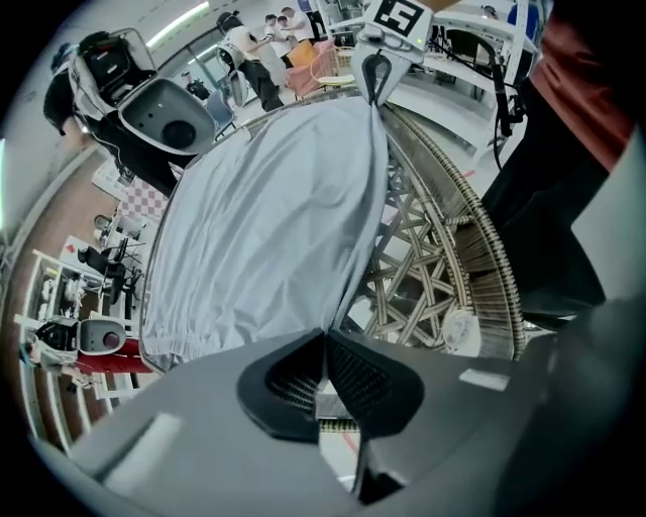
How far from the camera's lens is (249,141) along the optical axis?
0.28m

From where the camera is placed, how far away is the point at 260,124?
0.30m

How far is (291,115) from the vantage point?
265 millimetres

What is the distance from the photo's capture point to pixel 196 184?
0.985 feet

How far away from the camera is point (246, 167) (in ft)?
0.84

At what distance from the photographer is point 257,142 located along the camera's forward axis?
0.880ft

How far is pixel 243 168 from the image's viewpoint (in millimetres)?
257
